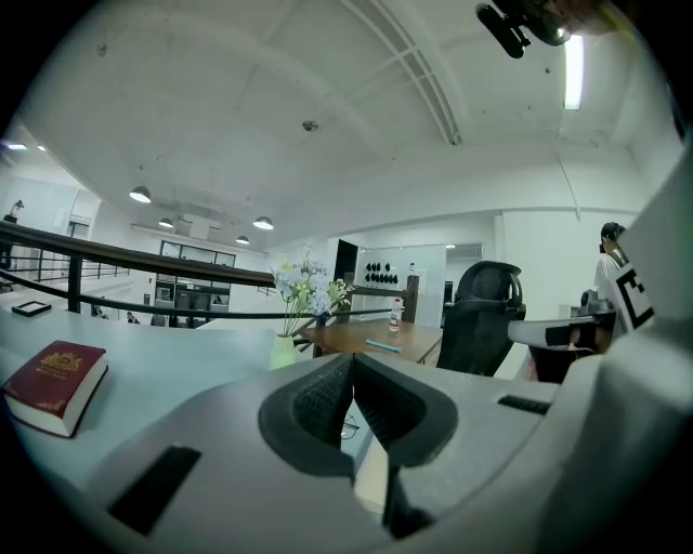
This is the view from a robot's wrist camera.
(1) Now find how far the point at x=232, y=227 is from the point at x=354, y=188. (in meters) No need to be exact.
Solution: 4.4 metres
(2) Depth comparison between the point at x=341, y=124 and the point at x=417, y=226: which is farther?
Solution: the point at x=417, y=226
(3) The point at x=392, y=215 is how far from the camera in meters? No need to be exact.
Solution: 2.5 metres
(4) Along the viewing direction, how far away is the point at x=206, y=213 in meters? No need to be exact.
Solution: 3.9 metres
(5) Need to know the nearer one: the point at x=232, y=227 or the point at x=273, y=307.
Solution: the point at x=273, y=307
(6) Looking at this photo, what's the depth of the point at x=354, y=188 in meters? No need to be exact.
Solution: 3.1 metres
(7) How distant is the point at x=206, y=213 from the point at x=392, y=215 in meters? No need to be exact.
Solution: 5.4 metres
